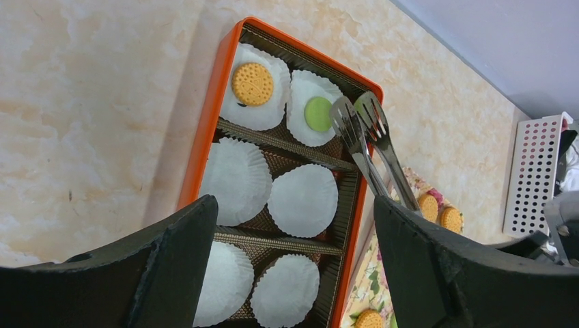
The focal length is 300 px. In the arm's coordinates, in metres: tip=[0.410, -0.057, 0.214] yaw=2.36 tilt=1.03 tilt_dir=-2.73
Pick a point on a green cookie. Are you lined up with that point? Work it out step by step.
Green cookie: pixel (317, 113)
Going straight down, the gripper lands at: (200, 190)
Offset right in the picture ≈ 0.143 m
Offset up in the picture ≈ 0.096 m
Picture right, in the arm's axes = (cos(yaw), sin(yaw)) = (cos(2.36), sin(2.36)) = (-0.710, 0.704)
Picture up, in the arm's axes = (-sin(yaw), cos(yaw)) = (-0.704, -0.710)
Move = offset right · picture right + offset up · picture up = 0.143 · (-0.710, 0.704) + 0.096 · (-0.704, -0.710) = (-0.169, 0.033) m
Target = tip + move = (0.410, -0.057) + (-0.169, 0.033) = (0.241, -0.024) m
Length of the move = √((-0.169)² + 0.033²) = 0.172 m
Lined up (within 0.02 m)? 0.172 ≥ 0.02, so no
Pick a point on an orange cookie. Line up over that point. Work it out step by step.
Orange cookie: pixel (252, 83)
Going straight down, the gripper lands at: (200, 190)
Offset right in the picture ≈ 0.051 m
Offset up in the picture ≈ 0.118 m
Picture right, in the arm's axes = (cos(yaw), sin(yaw)) = (cos(2.36), sin(2.36)) = (-0.710, 0.704)
Picture up, in the arm's axes = (-sin(yaw), cos(yaw)) = (-0.704, -0.710)
Move = offset right · picture right + offset up · picture up = 0.051 · (-0.710, 0.704) + 0.118 · (-0.704, -0.710) = (-0.119, -0.048) m
Target = tip + move = (0.410, -0.057) + (-0.119, -0.048) = (0.291, -0.105) m
Length of the move = √((-0.119)² + (-0.048)²) = 0.128 m
Lined up before the move (within 0.02 m)? 0.128 ≥ 0.02, so no
